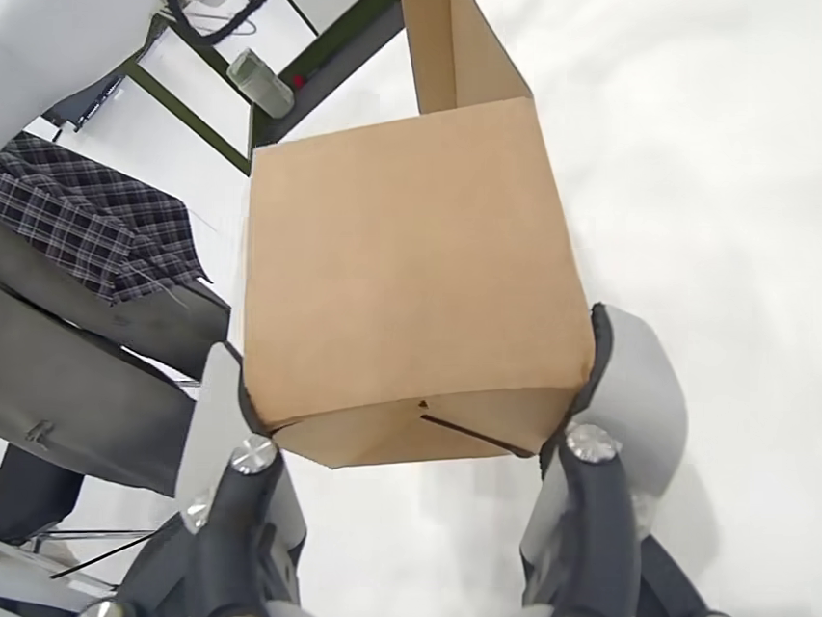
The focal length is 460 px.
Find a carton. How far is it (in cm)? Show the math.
Position in the image: (408, 281)
Opposite edges: (248, 221), (559, 201)
Size in the image = sqrt((559 - 248)^2 + (221 - 201)^2) = 312 px
Actual size: about 7.1 cm
Distance = focal length * actual size / size in the image = 460 * 7.1 / 312 = 10.5 cm
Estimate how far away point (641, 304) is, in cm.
19.5
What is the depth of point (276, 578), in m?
0.07
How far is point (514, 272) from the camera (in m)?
0.10
